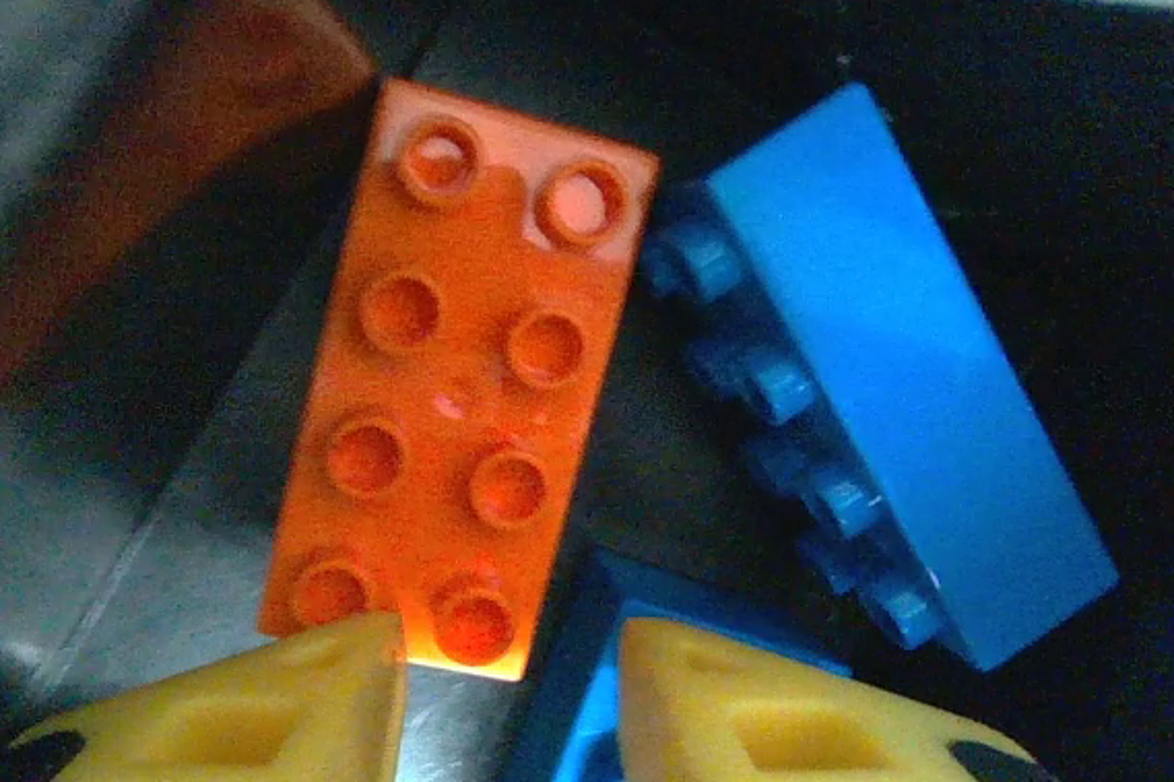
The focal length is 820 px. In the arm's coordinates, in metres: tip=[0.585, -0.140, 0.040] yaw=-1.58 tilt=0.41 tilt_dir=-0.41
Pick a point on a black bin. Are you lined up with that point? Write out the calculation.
Black bin: pixel (170, 539)
Going straight down, the gripper lands at: (507, 640)
Error right in the image ≈ -0.047 m
Error up in the image ≈ 0.004 m
Image right, in the arm's axes = (cos(yaw), sin(yaw)) = (cos(-1.58), sin(-1.58)) = (-0.009, -1.000)
Image up, in the arm's axes = (-sin(yaw), cos(yaw)) = (1.000, -0.009)
Move = error right * image right + error up * image up = -0.047 * (-0.009, -1.000) + 0.004 * (1.000, -0.009) = (0.004, 0.047) m
Goal = tip + move = (0.585, -0.140) + (0.004, 0.047) = (0.589, -0.093) m
Distance to move = sqrt(0.004^2 + 0.047^2) = 0.047 m
Lined up (within 0.02 m)? 0.047 >= 0.02, so no
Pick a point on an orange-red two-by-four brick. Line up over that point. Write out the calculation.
Orange-red two-by-four brick: pixel (459, 395)
Going straight down, the gripper lands at: (507, 640)
Error right in the image ≈ -0.005 m
Error up in the image ≈ 0.030 m
Image right, in the arm's axes = (cos(yaw), sin(yaw)) = (cos(-1.58), sin(-1.58)) = (-0.009, -1.000)
Image up, in the arm's axes = (-sin(yaw), cos(yaw)) = (1.000, -0.009)
Move = error right * image right + error up * image up = -0.005 * (-0.009, -1.000) + 0.030 * (1.000, -0.009) = (0.030, 0.005) m
Goal = tip + move = (0.585, -0.140) + (0.030, 0.005) = (0.615, -0.135) m
Distance to move = sqrt(0.030^2 + 0.005^2) = 0.030 m
Already lined up (within 0.02 m)? 0.030 >= 0.02, so no
